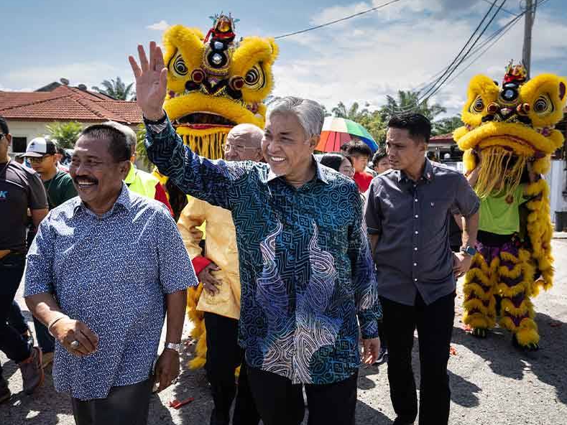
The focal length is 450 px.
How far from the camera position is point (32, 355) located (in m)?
3.30

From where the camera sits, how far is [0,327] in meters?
2.93

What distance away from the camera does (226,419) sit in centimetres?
289

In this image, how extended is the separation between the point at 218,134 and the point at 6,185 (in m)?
1.64

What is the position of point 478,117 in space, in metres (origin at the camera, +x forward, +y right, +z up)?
(4.78, 2.03, 1.00)

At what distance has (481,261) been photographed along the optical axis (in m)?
4.85

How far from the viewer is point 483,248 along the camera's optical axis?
4.84 m

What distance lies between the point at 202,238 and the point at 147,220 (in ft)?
3.43

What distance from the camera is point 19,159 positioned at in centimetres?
615

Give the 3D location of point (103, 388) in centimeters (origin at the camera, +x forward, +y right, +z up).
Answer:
(178, -73, -71)

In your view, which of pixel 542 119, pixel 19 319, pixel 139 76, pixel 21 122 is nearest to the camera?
pixel 139 76

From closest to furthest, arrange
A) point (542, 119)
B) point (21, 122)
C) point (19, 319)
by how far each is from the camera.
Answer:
point (19, 319)
point (542, 119)
point (21, 122)

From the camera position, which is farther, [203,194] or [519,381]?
[519,381]

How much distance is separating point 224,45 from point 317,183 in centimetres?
245

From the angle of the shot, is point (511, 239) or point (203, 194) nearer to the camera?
point (203, 194)

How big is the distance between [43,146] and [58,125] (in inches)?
649

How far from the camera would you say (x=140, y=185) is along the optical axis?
3255 millimetres

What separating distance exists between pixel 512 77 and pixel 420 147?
8.89 feet

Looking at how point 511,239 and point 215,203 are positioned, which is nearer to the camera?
point 215,203

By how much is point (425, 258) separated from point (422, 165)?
1.87ft

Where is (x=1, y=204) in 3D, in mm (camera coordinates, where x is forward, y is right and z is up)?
(2954, -1940, 52)

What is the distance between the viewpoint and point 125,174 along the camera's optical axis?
1949 millimetres

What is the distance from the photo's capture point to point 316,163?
6.55 ft
